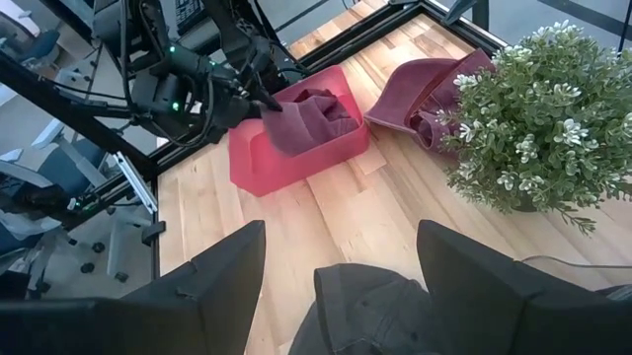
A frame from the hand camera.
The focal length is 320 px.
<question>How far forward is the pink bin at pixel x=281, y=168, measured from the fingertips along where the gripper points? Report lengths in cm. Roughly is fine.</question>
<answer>Something like 41 cm.</answer>
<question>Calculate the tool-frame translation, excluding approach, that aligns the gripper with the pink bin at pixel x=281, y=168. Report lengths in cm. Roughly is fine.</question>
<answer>Move the gripper 6 cm left and 11 cm down.</answer>
